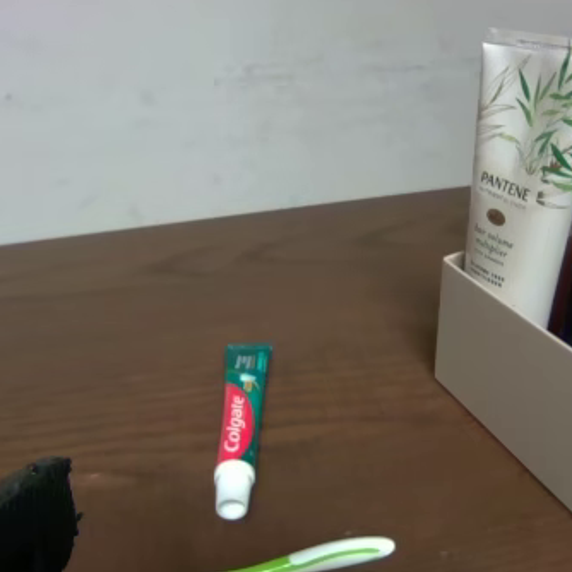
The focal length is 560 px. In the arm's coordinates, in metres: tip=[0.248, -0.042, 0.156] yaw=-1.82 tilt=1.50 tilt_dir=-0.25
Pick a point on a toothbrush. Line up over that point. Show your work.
Toothbrush: pixel (348, 552)
Spot straight below the gripper: below the image
Error right in the image ≈ 0.008 m
Error up in the image ≈ 0.096 m
Image right, in the arm's axes = (cos(yaw), sin(yaw)) = (cos(-1.82), sin(-1.82)) = (-0.247, -0.969)
Image up, in the arm's axes = (-sin(yaw), cos(yaw)) = (0.969, -0.247)
Move = error right × image right + error up × image up = 0.008 × (-0.247, -0.969) + 0.096 × (0.969, -0.247) = (0.091, -0.031) m
Goal = tip + move = (0.248, -0.042) + (0.091, -0.031) = (0.339, -0.073) m
Distance to move = √(0.091² + (-0.031)²) = 0.096 m
Already lined up (within 0.02 m)? 0.096 ≥ 0.02, so no
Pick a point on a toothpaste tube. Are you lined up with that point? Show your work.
Toothpaste tube: pixel (245, 355)
Spot straight below the gripper: below the image
Error right in the image ≈ -0.060 m
Error up in the image ≈ 0.243 m
Image right, in the arm's axes = (cos(yaw), sin(yaw)) = (cos(-1.82), sin(-1.82)) = (-0.247, -0.969)
Image up, in the arm's axes = (-sin(yaw), cos(yaw)) = (0.969, -0.247)
Move = error right × image right + error up × image up = -0.060 × (-0.247, -0.969) + 0.243 × (0.969, -0.247) = (0.250, -0.002) m
Goal = tip + move = (0.248, -0.042) + (0.250, -0.002) = (0.498, -0.044) m
Distance to move = √(0.250² + (-0.002)²) = 0.250 m
Lined up (within 0.02 m)? 0.250 ≥ 0.02, so no
